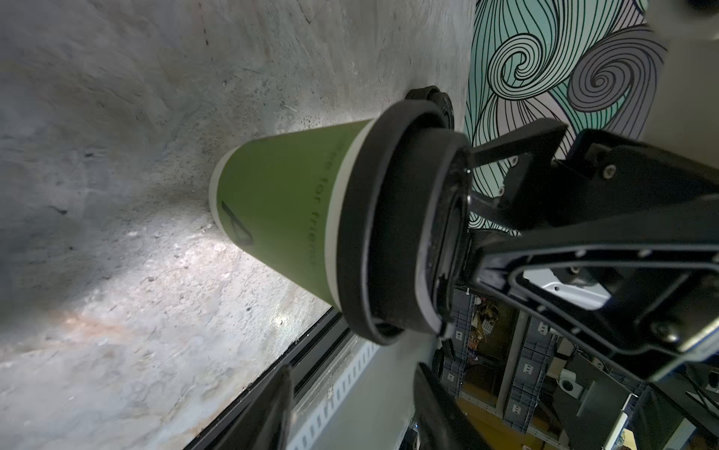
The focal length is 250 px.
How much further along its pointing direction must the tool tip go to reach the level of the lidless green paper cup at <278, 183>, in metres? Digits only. 0.034
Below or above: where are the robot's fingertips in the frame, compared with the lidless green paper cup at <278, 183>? below
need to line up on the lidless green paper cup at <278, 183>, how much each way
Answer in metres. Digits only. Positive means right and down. -0.028, -0.059
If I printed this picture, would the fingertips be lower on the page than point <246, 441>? no
